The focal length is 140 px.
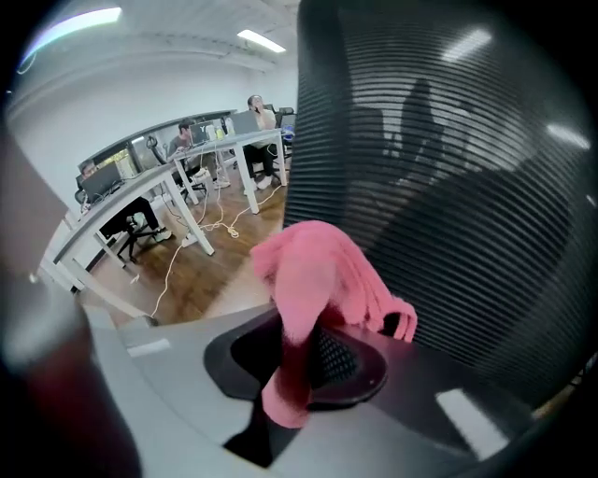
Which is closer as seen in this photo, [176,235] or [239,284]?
[239,284]

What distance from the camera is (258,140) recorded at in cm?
110.3

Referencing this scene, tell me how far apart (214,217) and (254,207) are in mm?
507

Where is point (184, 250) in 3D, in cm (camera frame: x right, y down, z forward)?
(-107.1, 12.4, 109.2)

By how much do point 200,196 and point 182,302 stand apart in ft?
5.486

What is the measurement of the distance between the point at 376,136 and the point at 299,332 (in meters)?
0.126

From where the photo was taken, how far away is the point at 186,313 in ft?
2.302

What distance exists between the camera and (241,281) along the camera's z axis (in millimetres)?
872

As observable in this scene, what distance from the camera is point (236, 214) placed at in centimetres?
141.6

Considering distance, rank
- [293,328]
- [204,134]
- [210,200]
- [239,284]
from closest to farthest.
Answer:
[293,328]
[239,284]
[204,134]
[210,200]

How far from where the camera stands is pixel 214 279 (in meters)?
0.883

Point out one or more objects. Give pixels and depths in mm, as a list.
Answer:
- pink cloth (313, 272): 86 mm

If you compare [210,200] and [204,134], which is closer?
[204,134]

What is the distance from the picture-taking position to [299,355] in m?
0.082

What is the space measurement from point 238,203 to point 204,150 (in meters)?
0.694

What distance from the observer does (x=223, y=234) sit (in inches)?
47.35

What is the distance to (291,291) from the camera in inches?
3.32

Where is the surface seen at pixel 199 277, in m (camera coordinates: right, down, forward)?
(-0.744, 0.300, 0.894)
